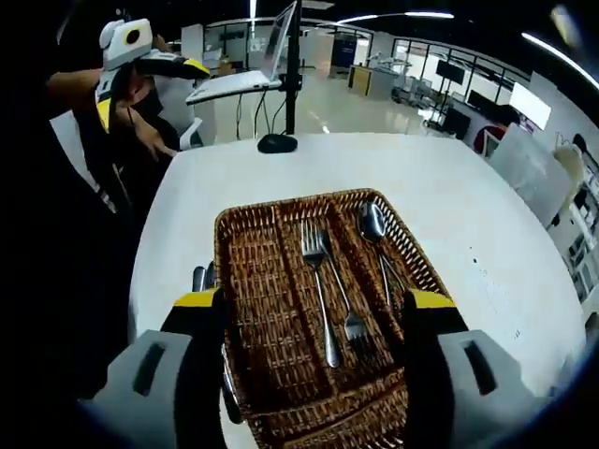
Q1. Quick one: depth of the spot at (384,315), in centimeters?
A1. approximately 19.8 cm

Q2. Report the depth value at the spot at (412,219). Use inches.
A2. approximately 13.6 in

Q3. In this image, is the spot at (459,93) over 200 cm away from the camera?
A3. yep

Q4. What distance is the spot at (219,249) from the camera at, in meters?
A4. approximately 0.220 m

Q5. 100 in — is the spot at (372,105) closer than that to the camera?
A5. nope

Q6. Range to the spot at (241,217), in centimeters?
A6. approximately 27.2 cm

